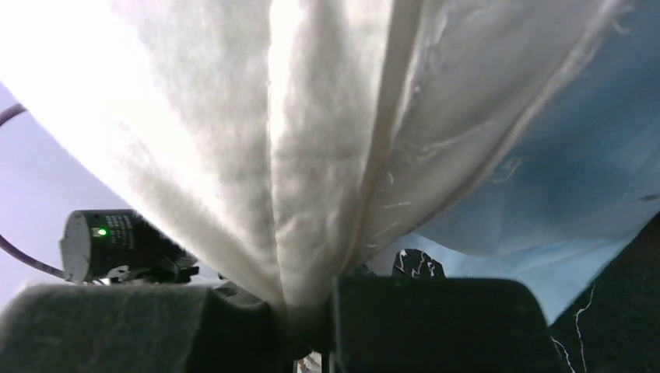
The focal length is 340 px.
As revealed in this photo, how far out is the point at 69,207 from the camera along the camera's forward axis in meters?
0.662

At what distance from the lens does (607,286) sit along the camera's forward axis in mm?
161

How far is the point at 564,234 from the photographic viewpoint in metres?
0.173

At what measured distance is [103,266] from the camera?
25.3cm

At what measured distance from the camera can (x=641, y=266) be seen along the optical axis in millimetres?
146

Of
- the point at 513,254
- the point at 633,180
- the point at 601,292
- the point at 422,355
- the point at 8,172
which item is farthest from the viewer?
the point at 8,172

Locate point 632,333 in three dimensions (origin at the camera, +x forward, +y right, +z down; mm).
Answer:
(156, 141, 67)

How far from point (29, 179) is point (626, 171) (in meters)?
0.845

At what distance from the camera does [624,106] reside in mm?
135

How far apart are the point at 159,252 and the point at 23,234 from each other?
1.762 feet

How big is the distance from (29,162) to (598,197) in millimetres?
835

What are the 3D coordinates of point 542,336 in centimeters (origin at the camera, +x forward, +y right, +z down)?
(3.1, 2.0, 1.4)

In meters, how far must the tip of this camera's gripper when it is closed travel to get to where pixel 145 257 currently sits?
0.199

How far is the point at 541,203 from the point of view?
0.177 metres

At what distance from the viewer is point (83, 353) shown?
0.096 feet

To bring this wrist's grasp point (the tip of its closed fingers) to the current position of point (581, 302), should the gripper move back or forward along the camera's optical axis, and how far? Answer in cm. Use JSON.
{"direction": "forward", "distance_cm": 2.5}

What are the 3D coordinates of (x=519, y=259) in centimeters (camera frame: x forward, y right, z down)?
(20.3, 11.5, 4.2)

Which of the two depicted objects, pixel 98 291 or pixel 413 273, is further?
pixel 413 273

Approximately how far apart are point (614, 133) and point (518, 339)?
157mm

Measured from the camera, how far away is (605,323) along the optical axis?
16.6 cm

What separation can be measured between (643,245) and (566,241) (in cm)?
3.3

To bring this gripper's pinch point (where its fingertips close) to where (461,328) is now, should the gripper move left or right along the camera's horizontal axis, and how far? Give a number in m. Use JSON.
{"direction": "right", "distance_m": 0.020}

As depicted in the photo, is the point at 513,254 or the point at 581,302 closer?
the point at 581,302

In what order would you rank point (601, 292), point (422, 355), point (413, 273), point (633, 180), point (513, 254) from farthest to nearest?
1. point (413, 273)
2. point (513, 254)
3. point (601, 292)
4. point (633, 180)
5. point (422, 355)

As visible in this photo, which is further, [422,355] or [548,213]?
[548,213]

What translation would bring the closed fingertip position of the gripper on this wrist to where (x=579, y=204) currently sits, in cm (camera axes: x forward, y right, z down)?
(1.3, 12.8, -1.0)
